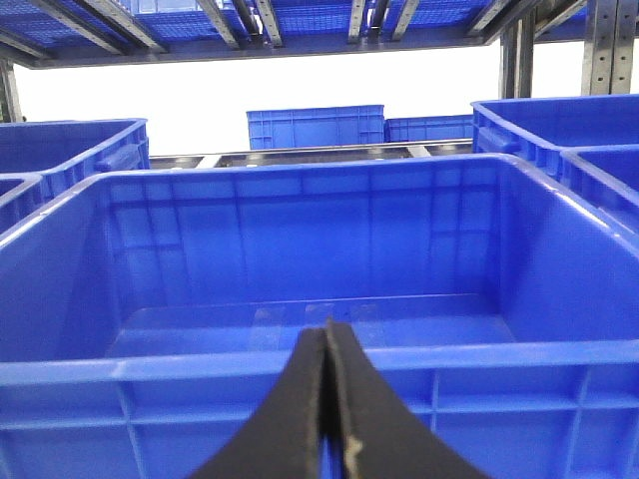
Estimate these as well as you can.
I want to know how far the point at (518, 60) is from the camera. Report lengths in cm. Digits only.
194.0
What's the range from the camera to the point at (336, 296) in cm? Digits only.
55.5
Which is farther out, the point at (501, 236) or the point at (209, 411)?
point at (501, 236)
From this vantage point, how far off is the point at (548, 218) in cm? Digits only.
39.7
Let me know whether the point at (563, 349) is farther from the camera than 10 cm. (yes/no)
Yes
Camera-to-point at (132, 432) range in cm? Digits only.
22.4
How far do you reckon the point at (132, 432) is from the point at (501, 236) in cm? Digits only.
39.9
